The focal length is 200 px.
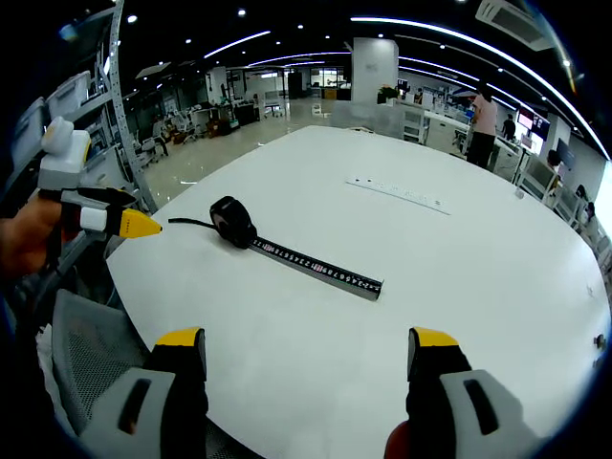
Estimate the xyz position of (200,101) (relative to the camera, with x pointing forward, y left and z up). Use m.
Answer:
(4.458, 3.339, 4.072)

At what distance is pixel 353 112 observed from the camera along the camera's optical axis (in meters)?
1.012

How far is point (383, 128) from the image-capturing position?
98.4cm

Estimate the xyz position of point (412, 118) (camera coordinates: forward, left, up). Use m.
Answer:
(2.283, -1.474, 1.700)

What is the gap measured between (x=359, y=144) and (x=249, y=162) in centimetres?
46.4

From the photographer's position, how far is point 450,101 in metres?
3.636

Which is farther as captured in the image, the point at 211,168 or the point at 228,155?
the point at 228,155

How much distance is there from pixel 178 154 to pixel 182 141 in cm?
94.3

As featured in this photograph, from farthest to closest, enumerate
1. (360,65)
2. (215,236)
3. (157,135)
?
(360,65) → (157,135) → (215,236)

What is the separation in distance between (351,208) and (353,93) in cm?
579.0

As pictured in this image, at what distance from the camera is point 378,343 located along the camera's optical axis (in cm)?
23.1

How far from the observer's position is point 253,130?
4.096 m

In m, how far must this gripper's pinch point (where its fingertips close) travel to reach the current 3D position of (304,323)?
0.146

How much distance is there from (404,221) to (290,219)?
24.9 cm

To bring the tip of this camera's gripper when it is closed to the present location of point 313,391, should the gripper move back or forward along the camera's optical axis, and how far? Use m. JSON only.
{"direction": "forward", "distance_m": 0.064}

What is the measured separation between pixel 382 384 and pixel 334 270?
0.607ft

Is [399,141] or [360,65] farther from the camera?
[360,65]

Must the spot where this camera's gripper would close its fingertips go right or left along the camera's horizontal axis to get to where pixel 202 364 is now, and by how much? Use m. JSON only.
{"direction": "left", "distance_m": 0.056}

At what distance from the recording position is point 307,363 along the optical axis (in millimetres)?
217

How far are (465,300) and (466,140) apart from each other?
11.127 feet

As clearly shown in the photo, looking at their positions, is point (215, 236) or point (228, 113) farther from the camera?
point (228, 113)

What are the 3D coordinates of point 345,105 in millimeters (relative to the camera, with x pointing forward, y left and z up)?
(1013, -210, 777)

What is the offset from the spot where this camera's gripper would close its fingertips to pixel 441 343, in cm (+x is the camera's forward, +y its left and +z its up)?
(-4.8, -6.4, 0.6)

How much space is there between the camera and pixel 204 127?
420.0 centimetres

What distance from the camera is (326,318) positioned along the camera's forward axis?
0.263m

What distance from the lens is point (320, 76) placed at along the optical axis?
5021 millimetres

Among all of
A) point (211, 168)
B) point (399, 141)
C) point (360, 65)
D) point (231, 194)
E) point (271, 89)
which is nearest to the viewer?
point (231, 194)
